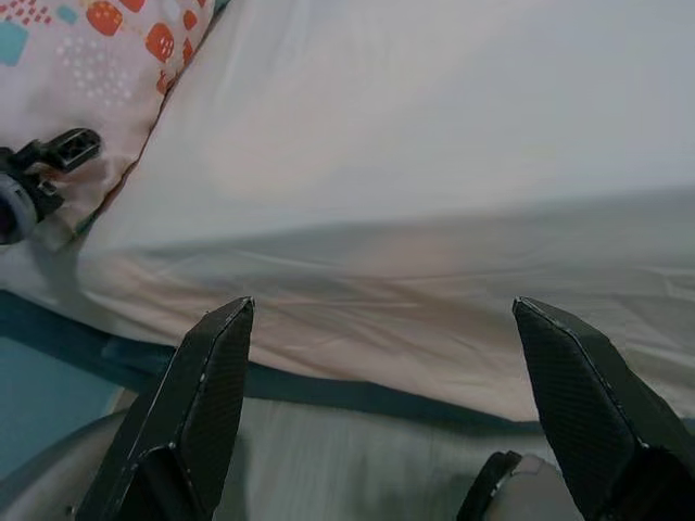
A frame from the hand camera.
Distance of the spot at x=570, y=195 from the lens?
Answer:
0.221 m
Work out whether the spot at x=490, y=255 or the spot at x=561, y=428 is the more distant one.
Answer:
the spot at x=490, y=255
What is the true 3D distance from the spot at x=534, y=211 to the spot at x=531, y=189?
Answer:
0.012 m
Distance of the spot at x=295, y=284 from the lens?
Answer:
0.321 m
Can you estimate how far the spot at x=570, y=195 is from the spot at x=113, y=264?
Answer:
0.371 m
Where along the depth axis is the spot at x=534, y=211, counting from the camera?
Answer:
0.229 m
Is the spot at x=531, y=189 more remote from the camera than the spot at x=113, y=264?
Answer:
no
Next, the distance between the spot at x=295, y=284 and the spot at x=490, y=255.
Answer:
0.140 m
